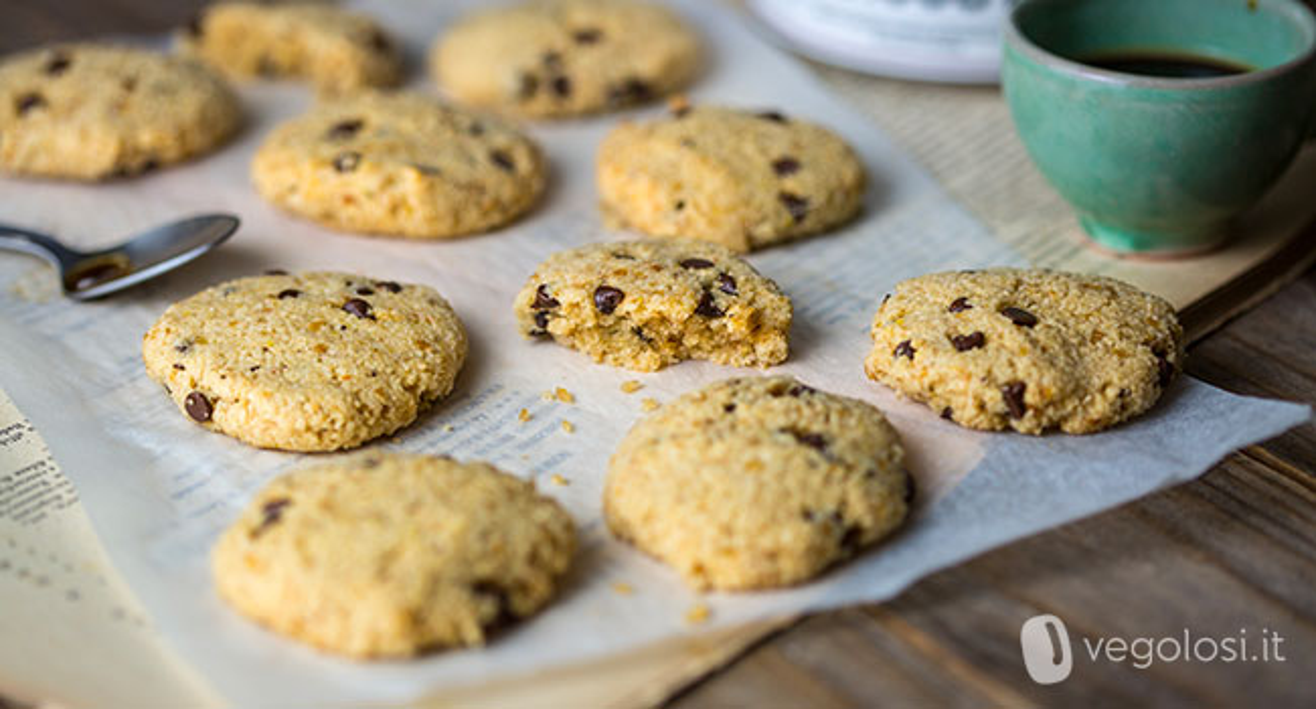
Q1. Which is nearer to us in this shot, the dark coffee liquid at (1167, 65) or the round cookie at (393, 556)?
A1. The round cookie is nearer the lens.

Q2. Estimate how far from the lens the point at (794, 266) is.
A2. About 516mm.

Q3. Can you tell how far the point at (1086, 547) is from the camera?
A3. About 416mm.

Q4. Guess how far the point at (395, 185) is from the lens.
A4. Depth: 521mm.

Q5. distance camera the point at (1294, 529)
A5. 422mm from the camera.

